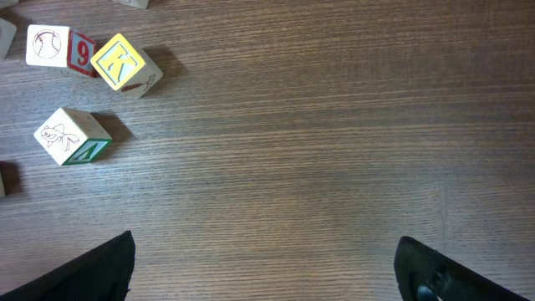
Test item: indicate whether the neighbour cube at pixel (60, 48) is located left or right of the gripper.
Left, that's it.
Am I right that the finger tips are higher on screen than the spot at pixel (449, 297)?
Yes.
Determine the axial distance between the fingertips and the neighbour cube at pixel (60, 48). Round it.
Roughly 13 centimeters ahead of the tips.
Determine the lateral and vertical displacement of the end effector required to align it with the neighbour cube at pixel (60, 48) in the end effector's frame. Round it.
The gripper should go 15 centimeters left and 6 centimeters up.
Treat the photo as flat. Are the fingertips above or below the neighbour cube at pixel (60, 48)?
The fingertips appear below the neighbour cube at pixel (60, 48) in the photo.
